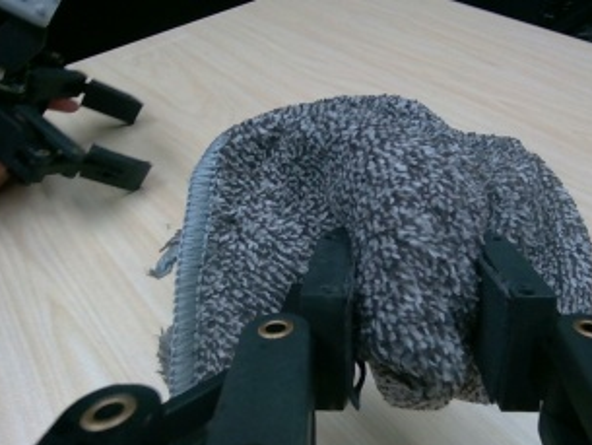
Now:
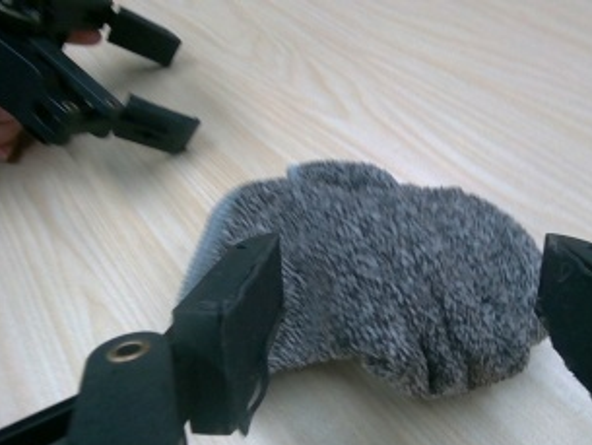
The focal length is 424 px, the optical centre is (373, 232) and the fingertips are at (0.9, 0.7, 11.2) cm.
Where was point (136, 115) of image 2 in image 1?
[97, 159]
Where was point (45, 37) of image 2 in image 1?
[28, 104]
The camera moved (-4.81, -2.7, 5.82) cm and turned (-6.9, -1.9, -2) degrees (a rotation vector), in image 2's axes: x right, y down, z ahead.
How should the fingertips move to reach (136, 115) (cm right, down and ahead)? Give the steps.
Same point in image 1: (97, 159)
Lens distortion: small
Without the rotation = (97, 159) rotated by (6.9, 1.9, 2) degrees = (112, 98)
Shift in x = 112 - 136 = -24 px
Pixels from centre = 112 - 373 = -261 px
Depth = (focal length · move right - pixels from centre · move ahead) / shift = (424 · (-4.81) - (-261) · 5.82) / (-24) = (-2039.44 - (-1519.02)) / (-24) = -520.42 / (-24) = 21.7 cm
Right of the camera ≈ -12.3 cm
Down from the camera ≈ -6.1 cm
Offset = (right, down, depth) - fingertips = (-12.3, -6.1, 21.7) - (0.9, 0.7, 11.2) = (-13.2, -6.8, 10.5) cm
Between the fingers? no
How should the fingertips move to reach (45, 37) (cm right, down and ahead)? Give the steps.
Same point in image 1: (28, 104)
Lens distortion: small
Without the rotation = (28, 104) rotated by (6.9, 1.9, 2) degrees = (41, 38)
Shift in x = 41 - 45 = -4 px, too small to triangulate
Estimated depth ≈ 20.9 cm
Right of the camera ≈ -16.4 cm
Down from the camera ≈ -9.7 cm
Offset = (right, down, depth) - fingertips = (-16.4, -9.7, 20.9) - (0.9, 0.7, 11.2) = (-17.3, -10.4, 9.7) cm
Between the fingers? no
